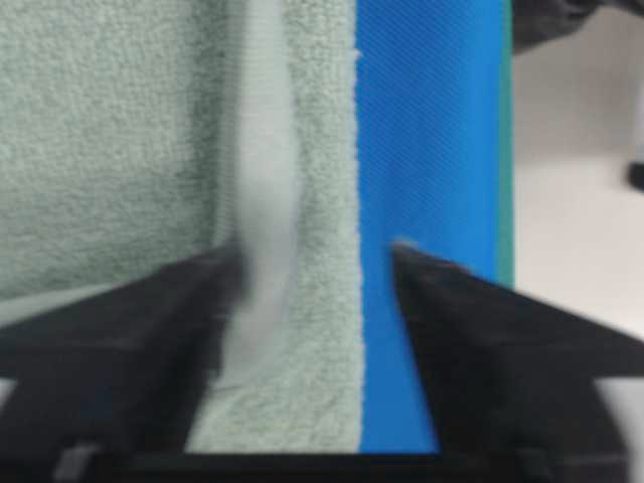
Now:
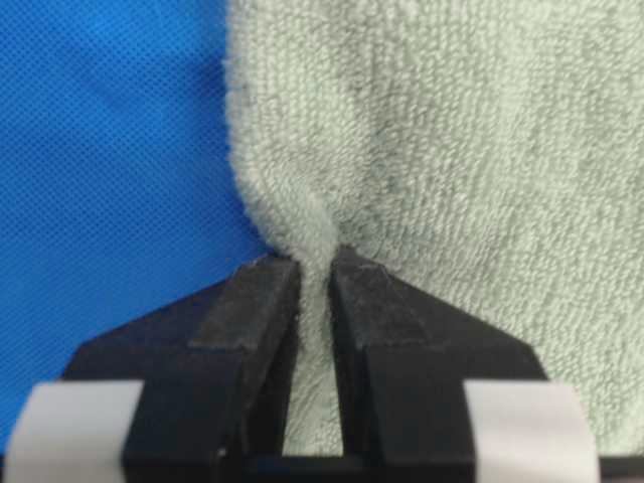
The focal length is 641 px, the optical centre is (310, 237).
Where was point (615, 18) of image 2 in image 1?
out of view
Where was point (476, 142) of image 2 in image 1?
out of view
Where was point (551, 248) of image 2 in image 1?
out of view
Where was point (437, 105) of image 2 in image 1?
out of view
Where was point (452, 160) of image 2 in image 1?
out of view
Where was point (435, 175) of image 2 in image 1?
out of view
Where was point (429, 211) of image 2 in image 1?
out of view
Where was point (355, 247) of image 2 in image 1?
out of view
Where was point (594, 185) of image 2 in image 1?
out of view
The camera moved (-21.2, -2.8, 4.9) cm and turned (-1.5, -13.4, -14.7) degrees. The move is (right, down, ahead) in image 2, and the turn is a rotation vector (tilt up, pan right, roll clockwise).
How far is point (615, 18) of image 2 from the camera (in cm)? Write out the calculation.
Same point in image 1: out of view, so can't triangulate
Depth ~ 12.4 cm
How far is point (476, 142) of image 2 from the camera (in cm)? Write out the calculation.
Same point in image 1: out of view, so can't triangulate
Depth ~ 13.0 cm
